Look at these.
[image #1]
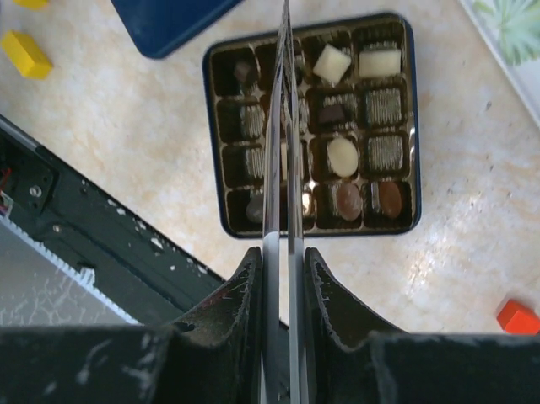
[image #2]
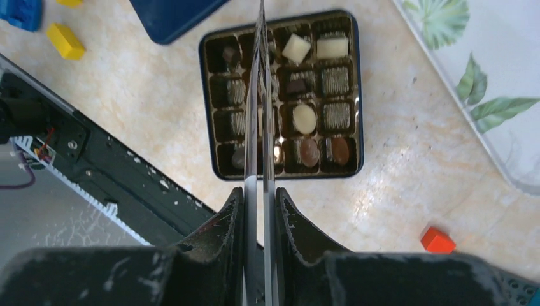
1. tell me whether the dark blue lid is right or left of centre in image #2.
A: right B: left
B: left
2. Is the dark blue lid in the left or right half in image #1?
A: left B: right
A: left
